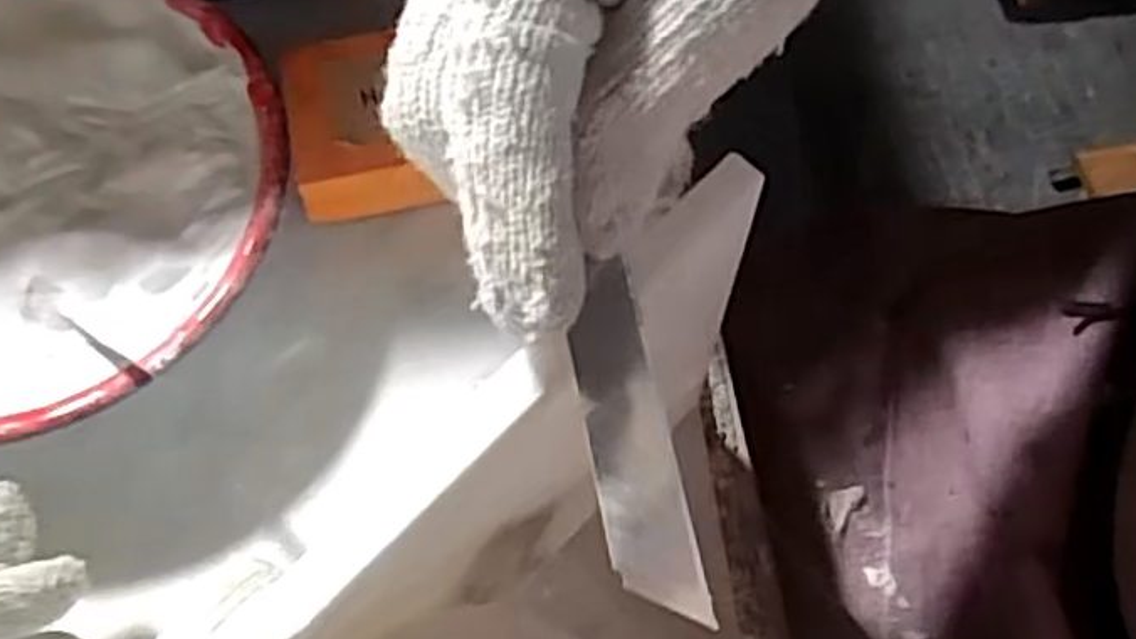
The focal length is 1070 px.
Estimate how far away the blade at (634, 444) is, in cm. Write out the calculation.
Edge pixels: (598, 265), (683, 619)
True size ≈ 6.8 cm
Size in the image = √((683 - 598)² + (619 - 265)²) = 364 px
Distance = focal length · true size / size in the image = 1070 · 6.8 / 364 = 20.0 cm
